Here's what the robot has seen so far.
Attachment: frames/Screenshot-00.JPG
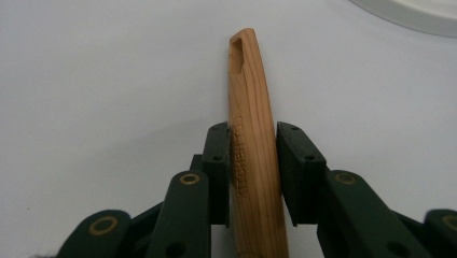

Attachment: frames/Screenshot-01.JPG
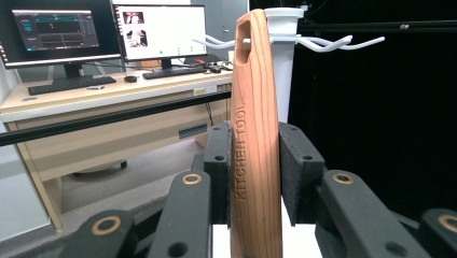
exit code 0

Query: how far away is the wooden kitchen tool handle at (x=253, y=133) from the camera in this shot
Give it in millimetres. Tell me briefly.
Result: 92 millimeters from the camera.
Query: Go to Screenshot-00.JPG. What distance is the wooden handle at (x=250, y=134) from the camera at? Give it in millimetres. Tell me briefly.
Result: Maybe 86 millimeters.
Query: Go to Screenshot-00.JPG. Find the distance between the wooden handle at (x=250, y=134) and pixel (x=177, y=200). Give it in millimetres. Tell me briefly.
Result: Approximately 37 millimeters.
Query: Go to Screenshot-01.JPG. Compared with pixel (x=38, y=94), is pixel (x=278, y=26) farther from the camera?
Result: no
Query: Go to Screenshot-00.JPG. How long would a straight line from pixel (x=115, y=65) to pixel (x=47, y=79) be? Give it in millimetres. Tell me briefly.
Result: roughly 36 millimeters
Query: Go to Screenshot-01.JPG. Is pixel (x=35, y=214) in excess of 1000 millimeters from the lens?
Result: yes
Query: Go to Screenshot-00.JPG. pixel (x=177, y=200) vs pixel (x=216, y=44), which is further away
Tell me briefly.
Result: Farther: pixel (x=216, y=44)
